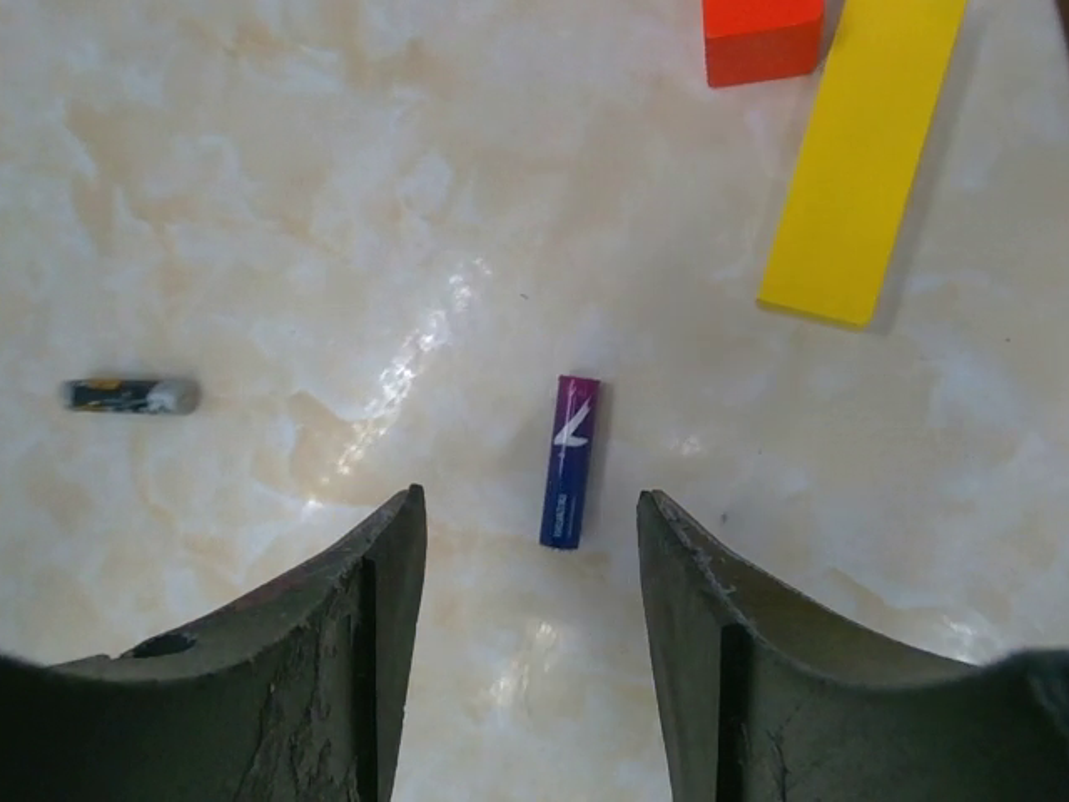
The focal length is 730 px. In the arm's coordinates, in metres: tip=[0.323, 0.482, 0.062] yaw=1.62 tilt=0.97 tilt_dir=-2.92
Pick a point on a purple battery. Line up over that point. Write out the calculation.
Purple battery: at (572, 463)
Going straight down, the gripper lands at: (563, 498)
Gap right in the image: about 0.002 m
Gap up in the image: about 0.008 m
Image right, in the arm's axes = (cos(yaw), sin(yaw)) = (cos(1.62), sin(1.62)) = (-0.049, 0.999)
Image up, in the arm's axes = (-sin(yaw), cos(yaw)) = (-0.999, -0.049)
Move = gap right * image right + gap up * image up = 0.002 * (-0.049, 0.999) + 0.008 * (-0.999, -0.049) = (-0.008, 0.002) m
New position = tip + move = (0.323, 0.482) + (-0.008, 0.002) = (0.315, 0.484) m
Length of the move = sqrt((-0.008)^2 + 0.002^2) = 0.008 m
Already lined up (within 0.02 m)? 0.008 < 0.02, so yes
